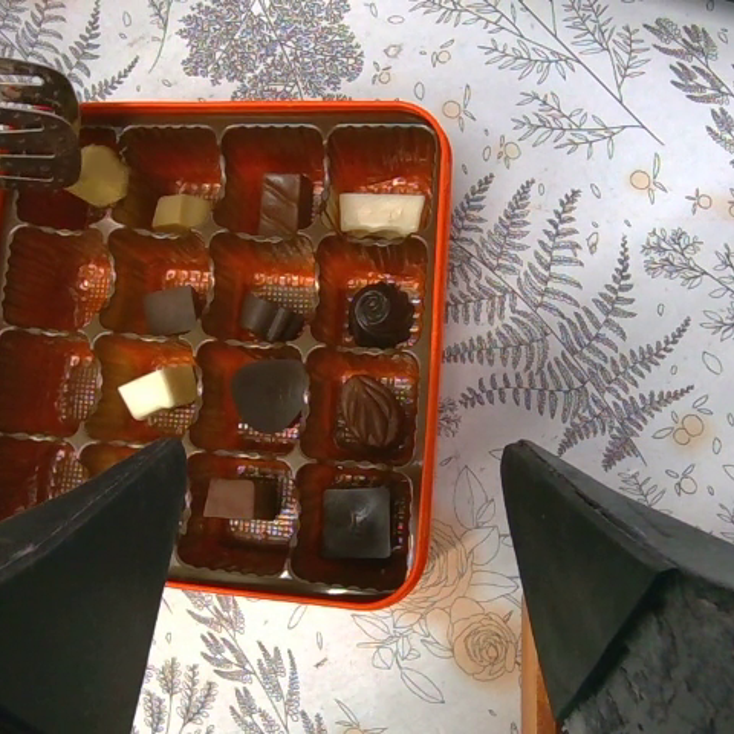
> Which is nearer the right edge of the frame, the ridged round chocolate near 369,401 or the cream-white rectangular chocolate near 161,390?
The ridged round chocolate.
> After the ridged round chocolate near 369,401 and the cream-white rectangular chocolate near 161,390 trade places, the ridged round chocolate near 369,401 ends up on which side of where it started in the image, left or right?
Left.
